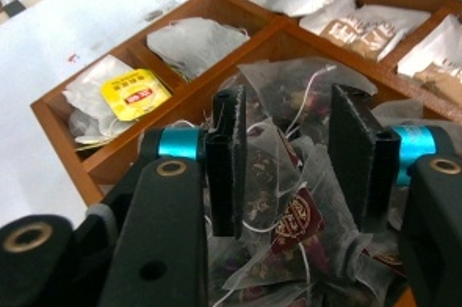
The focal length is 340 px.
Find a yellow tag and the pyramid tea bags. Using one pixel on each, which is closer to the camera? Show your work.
Yellow tag: at (135, 91), depth ≈ 17.4 cm
Pyramid tea bags: at (285, 204), depth ≈ 12.2 cm
Compare the depths: 12.2 < 17.4
Closer: pyramid tea bags
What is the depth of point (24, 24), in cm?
34.1
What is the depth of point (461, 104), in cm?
13.8
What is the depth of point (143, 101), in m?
0.17
